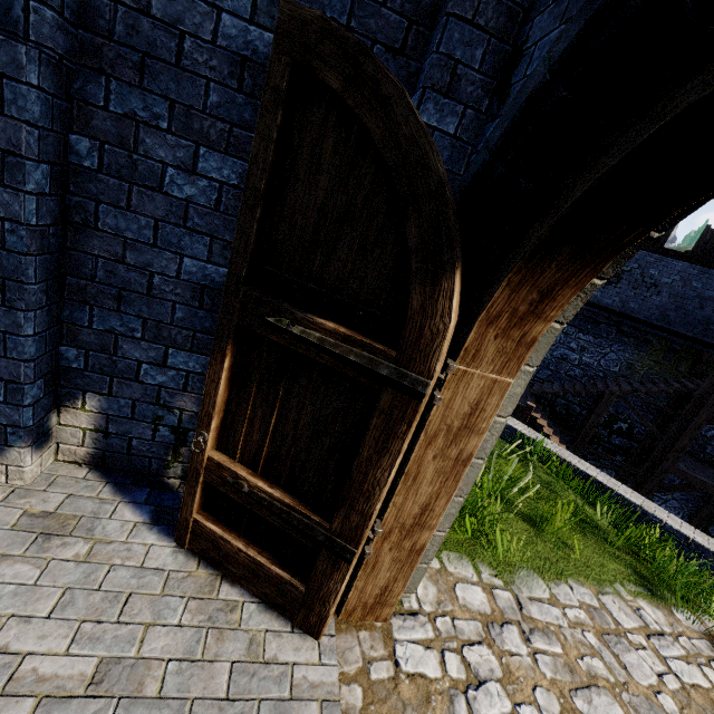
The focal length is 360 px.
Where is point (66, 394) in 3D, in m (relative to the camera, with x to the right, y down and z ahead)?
(-2.38, 0.31, 2.92)

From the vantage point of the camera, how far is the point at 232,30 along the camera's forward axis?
2.19 m

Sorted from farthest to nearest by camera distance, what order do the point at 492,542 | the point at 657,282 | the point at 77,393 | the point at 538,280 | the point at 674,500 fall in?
1. the point at 674,500
2. the point at 657,282
3. the point at 492,542
4. the point at 77,393
5. the point at 538,280

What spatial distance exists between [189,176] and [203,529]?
99.4 inches

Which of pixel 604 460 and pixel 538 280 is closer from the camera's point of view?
pixel 538 280

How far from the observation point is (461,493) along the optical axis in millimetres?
2670

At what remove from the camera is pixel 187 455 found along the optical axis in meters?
3.29

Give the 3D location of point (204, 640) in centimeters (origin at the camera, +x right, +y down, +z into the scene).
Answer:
(-98, 183, 230)

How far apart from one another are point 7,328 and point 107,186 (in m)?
1.16

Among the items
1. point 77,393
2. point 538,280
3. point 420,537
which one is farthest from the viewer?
point 77,393

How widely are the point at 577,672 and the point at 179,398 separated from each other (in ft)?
13.2

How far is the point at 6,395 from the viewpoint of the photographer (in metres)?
2.56

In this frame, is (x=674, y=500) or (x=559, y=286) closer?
(x=559, y=286)

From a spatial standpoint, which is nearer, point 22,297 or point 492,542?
point 22,297

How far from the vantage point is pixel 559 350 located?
1748cm

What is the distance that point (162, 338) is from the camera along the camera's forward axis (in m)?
2.85

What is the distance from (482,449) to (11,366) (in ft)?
11.0

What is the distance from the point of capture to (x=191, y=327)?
9.34 feet

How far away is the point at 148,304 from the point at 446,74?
2580mm

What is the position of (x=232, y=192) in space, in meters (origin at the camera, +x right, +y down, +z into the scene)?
(-0.88, -1.16, 2.53)

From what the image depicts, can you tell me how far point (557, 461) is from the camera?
19.5 feet

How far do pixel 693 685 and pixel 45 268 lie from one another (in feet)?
20.5

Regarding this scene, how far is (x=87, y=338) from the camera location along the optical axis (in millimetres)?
2775
